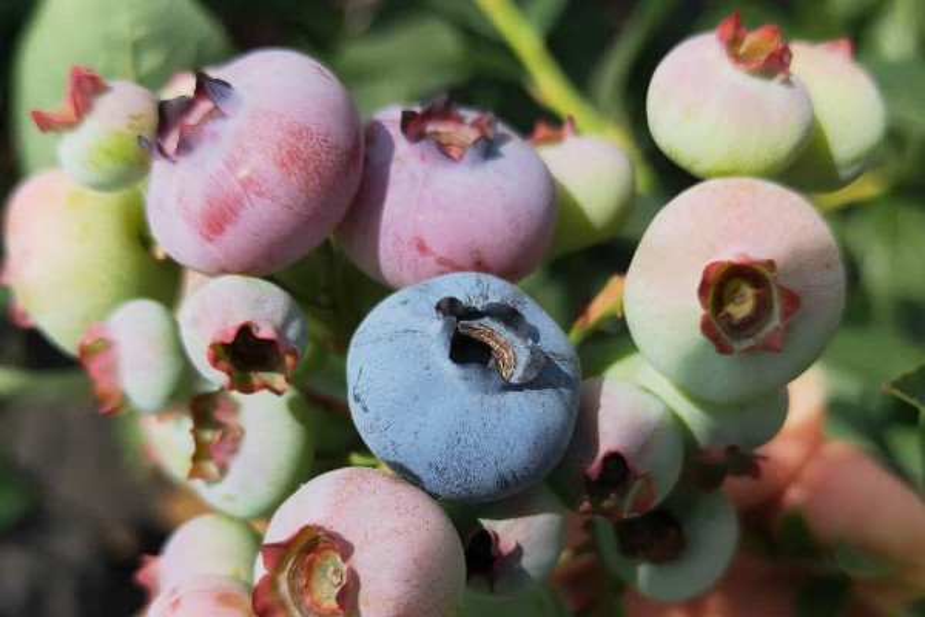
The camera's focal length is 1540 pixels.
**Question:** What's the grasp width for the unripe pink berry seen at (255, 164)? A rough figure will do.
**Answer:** 14 millimetres

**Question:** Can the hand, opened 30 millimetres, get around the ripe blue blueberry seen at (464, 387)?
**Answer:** yep

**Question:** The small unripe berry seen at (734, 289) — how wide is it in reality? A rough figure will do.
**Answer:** 14 millimetres

